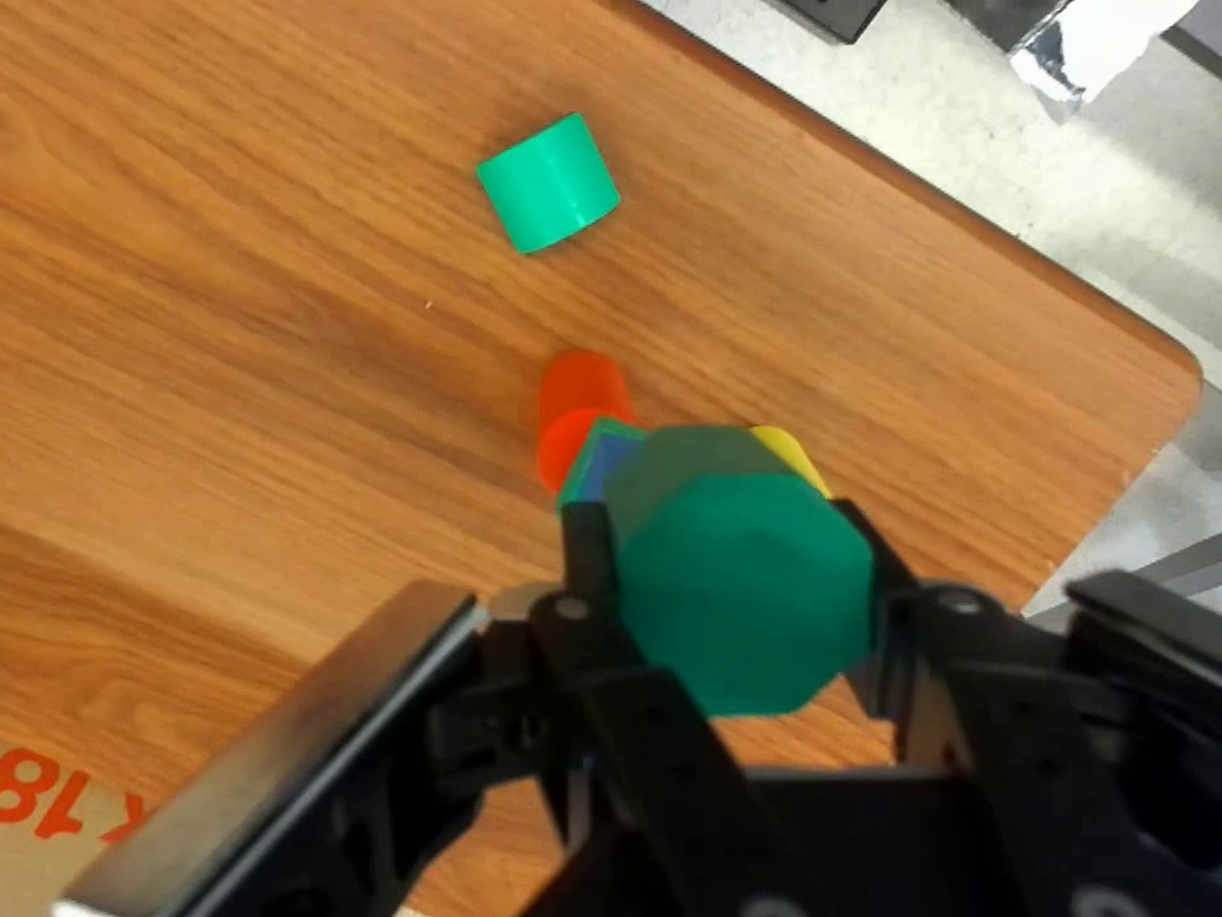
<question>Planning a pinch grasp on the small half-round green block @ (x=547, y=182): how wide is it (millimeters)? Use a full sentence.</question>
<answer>Side to side, the width of the small half-round green block @ (x=547, y=182) is about 36 mm.</answer>
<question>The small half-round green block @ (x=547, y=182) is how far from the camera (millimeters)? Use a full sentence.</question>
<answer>Relative to the camera, the small half-round green block @ (x=547, y=182) sits at a depth of 279 mm.</answer>
